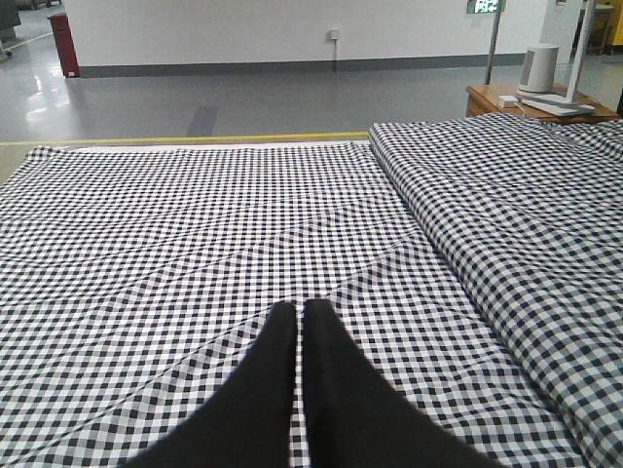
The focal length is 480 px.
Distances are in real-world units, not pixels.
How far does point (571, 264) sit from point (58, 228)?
1.015 m

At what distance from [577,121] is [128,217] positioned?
60.42 inches

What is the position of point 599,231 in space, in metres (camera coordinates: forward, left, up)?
(0.835, -0.511, -0.030)

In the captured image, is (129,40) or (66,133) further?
(129,40)

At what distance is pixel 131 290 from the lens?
872 millimetres

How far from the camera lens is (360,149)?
146.9 centimetres

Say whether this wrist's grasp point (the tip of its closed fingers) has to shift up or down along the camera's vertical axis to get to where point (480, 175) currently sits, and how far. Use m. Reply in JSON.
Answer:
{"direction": "up", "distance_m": 0.118}

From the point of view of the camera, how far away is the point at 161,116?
12.018 feet

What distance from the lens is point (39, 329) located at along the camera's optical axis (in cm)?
78.7

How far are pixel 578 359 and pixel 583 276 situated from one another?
0.592 feet

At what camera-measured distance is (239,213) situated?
1119mm

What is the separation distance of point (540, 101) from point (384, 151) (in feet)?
2.912

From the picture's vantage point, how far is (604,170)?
106.7cm

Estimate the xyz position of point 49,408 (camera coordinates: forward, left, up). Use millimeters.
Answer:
(647, 335, -257)

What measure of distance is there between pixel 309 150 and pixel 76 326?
34.35 inches

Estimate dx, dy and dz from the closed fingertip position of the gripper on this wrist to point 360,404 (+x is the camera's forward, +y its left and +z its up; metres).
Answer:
(-0.047, -0.009, 0.001)

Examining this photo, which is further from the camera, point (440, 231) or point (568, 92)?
point (568, 92)

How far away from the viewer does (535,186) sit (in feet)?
3.350

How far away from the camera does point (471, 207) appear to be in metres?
0.951

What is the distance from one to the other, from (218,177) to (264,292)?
1.748ft

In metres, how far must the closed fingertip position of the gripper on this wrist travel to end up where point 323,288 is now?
0.749

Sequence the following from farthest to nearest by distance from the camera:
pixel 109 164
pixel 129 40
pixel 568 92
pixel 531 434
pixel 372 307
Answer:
pixel 129 40
pixel 568 92
pixel 109 164
pixel 372 307
pixel 531 434

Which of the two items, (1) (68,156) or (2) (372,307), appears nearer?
(2) (372,307)

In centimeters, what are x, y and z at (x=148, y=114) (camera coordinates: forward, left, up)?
(372.8, 117.4, 76.5)

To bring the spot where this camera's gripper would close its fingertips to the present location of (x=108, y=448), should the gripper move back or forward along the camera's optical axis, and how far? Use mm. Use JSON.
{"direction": "forward", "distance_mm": 469}

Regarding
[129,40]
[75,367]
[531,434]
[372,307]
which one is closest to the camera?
[531,434]

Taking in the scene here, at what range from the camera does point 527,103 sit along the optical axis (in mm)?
1834
